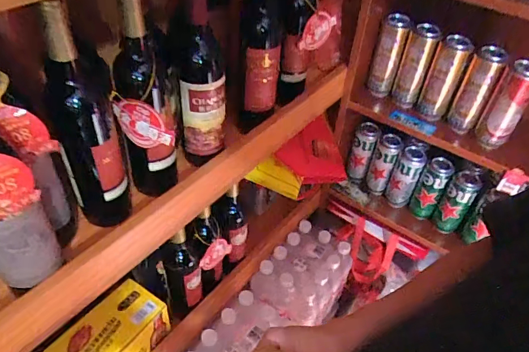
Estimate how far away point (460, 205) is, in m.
0.974
